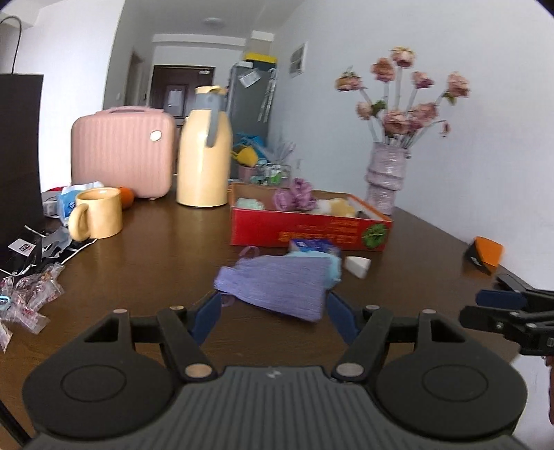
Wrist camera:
Of point (123, 224) and point (465, 184), the more remote from the camera is point (465, 184).
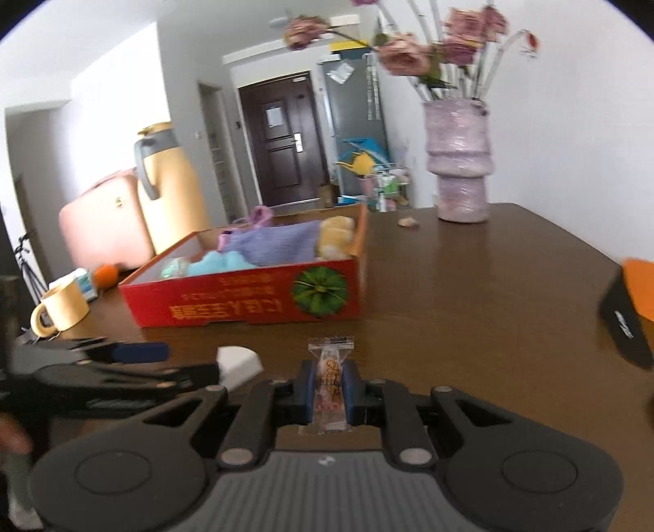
Of point (281, 130) and point (261, 39), the more remote from the camera is point (281, 130).
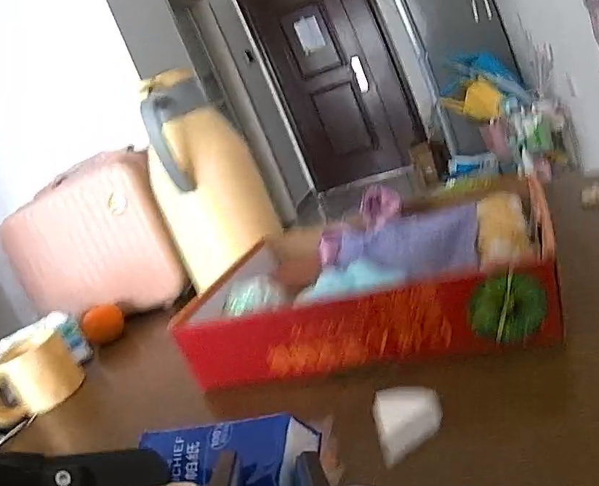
Of point (408, 111) and point (501, 5), the more remote from the camera is point (408, 111).
